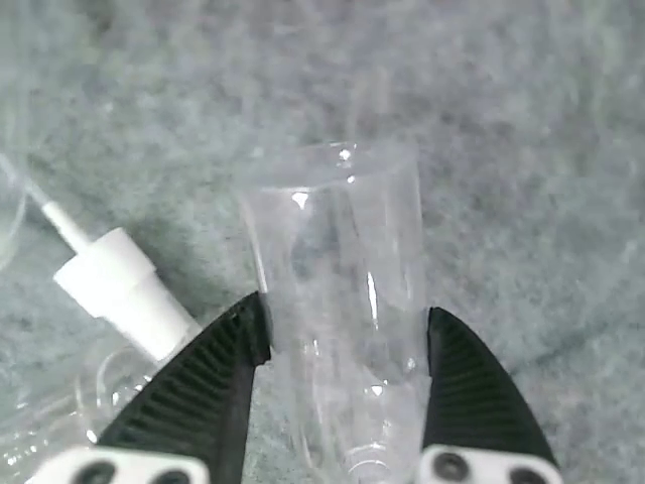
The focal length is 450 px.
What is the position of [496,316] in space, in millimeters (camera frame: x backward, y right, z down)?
(-154, 56, 25)

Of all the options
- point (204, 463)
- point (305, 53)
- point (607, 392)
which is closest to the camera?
point (204, 463)

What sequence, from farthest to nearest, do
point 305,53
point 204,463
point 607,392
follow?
point 607,392, point 305,53, point 204,463

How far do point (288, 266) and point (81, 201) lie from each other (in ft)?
0.220

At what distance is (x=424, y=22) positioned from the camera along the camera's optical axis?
0.122 meters

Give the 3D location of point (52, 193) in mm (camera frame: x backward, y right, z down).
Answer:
(-139, -85, -15)

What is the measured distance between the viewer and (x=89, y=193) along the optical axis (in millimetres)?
139

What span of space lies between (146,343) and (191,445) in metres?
0.061

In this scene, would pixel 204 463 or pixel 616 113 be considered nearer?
pixel 204 463

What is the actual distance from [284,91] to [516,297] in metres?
0.099

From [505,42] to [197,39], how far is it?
0.275 feet

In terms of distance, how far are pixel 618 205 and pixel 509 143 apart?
0.041 metres

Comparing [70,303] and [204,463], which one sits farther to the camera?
[70,303]

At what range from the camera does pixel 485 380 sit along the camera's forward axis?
99mm

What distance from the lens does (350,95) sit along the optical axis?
0.423 ft

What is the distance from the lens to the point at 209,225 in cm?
14.3

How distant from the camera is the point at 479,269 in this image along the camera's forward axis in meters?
0.148

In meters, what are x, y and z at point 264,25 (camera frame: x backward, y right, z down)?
(-0.122, -0.018, -0.058)

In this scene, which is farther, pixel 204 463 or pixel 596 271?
pixel 596 271

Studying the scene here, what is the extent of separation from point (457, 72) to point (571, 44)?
0.103 ft

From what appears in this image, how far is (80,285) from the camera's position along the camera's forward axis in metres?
0.127

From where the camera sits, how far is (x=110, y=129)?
0.434ft

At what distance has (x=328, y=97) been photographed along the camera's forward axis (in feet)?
0.423
